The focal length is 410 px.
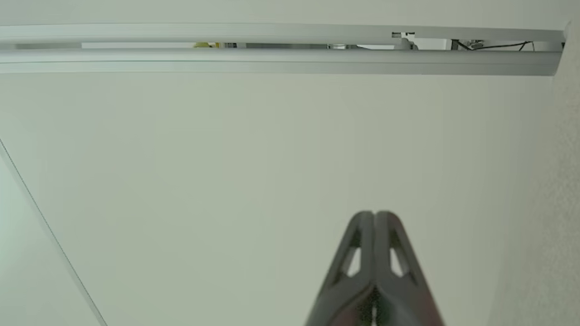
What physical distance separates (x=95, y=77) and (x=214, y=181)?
26.9cm

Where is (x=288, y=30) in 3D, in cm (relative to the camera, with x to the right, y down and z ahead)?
(0.1, -20.8, 67.6)

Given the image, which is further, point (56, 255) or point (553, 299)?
point (56, 255)

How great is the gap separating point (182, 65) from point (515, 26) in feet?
1.77

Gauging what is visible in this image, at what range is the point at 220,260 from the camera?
0.99 m

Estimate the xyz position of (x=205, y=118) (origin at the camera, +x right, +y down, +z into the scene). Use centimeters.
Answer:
(-14.7, -8.0, 79.9)

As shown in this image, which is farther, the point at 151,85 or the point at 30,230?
the point at 30,230

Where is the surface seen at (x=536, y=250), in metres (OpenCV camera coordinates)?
(0.221, 0.078, 0.328)

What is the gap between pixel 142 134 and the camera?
85.6 cm

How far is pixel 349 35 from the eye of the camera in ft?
2.14

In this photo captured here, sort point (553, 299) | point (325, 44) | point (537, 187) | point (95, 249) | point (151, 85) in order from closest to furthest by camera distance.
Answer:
point (553, 299) → point (537, 187) → point (325, 44) → point (151, 85) → point (95, 249)

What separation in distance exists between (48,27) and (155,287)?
2.063 feet

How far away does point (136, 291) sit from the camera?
44.40 inches

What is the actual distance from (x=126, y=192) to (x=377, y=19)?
0.64 m

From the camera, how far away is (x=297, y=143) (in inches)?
30.52

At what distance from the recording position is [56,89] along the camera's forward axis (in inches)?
33.42

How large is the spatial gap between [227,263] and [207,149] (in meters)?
0.30

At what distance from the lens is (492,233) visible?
771 millimetres

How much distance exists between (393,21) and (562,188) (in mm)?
420

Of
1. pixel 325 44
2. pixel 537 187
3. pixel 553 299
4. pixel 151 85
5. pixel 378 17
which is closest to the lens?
pixel 553 299

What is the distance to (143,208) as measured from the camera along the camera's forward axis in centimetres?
96.1

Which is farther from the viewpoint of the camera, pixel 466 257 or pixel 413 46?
pixel 466 257

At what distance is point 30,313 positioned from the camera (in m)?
1.30
